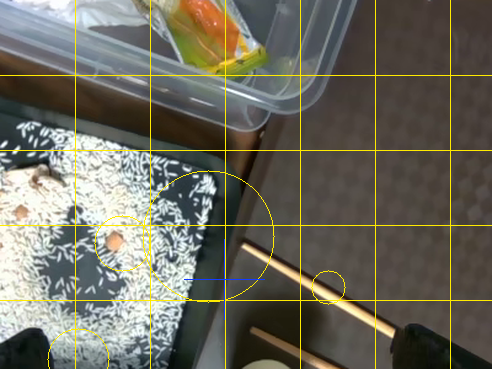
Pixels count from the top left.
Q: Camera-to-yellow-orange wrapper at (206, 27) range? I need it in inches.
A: 10.2 in
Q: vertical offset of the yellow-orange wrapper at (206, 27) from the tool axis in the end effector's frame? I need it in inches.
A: 2.5 in up
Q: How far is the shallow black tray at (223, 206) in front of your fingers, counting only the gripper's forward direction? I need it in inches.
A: 7.5 in
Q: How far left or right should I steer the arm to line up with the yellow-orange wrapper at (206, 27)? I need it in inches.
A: 0.3 in left
